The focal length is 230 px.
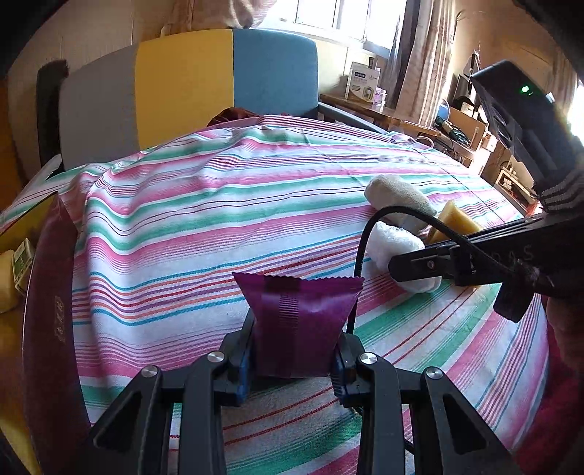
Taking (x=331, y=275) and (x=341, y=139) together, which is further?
(x=341, y=139)

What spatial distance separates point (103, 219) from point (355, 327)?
8.99 inches

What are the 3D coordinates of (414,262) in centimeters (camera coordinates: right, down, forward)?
(7.9, 0.4, 12.8)

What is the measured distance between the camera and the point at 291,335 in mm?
83

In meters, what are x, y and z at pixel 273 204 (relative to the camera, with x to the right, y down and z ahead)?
(-0.016, -0.050, 0.216)

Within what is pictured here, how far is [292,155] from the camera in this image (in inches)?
12.29

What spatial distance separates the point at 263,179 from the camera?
0.25 meters

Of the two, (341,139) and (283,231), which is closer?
(283,231)

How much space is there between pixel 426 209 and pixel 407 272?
95 mm

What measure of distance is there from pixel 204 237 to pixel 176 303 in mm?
62

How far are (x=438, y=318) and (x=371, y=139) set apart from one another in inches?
17.99

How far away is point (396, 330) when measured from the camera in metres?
0.13

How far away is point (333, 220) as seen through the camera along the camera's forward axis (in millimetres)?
211

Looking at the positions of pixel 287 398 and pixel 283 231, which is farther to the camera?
pixel 283 231

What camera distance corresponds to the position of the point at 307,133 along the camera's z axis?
1.194ft

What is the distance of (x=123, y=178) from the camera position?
236 mm

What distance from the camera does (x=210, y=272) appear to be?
0.487 ft

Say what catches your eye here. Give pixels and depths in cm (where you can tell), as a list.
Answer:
- purple snack packet (298, 322): 8.2 cm
- striped tablecloth (204, 204): 19.9 cm
- dark red box (47, 311)
